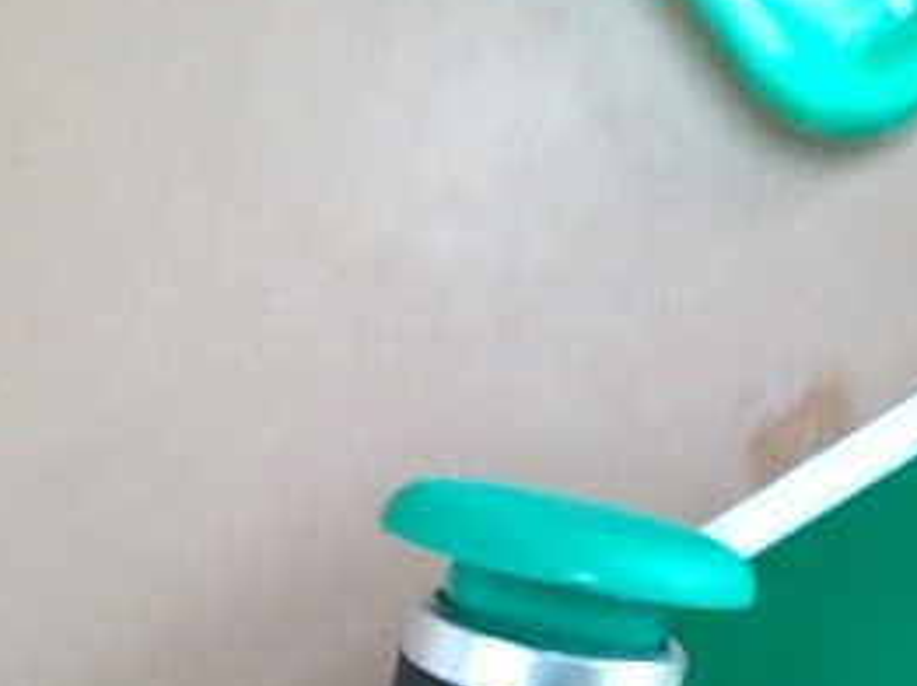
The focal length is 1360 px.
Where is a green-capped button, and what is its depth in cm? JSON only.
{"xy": [554, 572], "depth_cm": 13.7}
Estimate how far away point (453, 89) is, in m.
0.323
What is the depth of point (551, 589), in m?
0.140
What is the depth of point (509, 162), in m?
0.326
